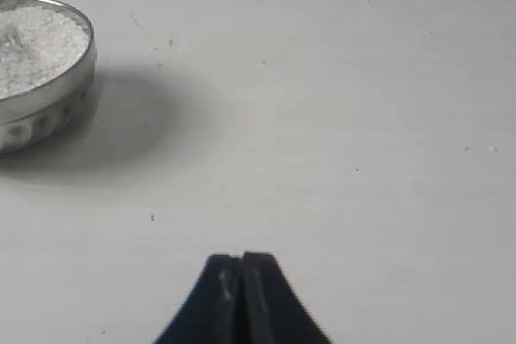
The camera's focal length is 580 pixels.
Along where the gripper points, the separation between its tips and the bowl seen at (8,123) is 23.0 cm.
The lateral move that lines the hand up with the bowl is 13.9 cm left.
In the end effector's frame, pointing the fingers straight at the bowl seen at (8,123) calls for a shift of 13.9 cm left and 4.1 cm down.
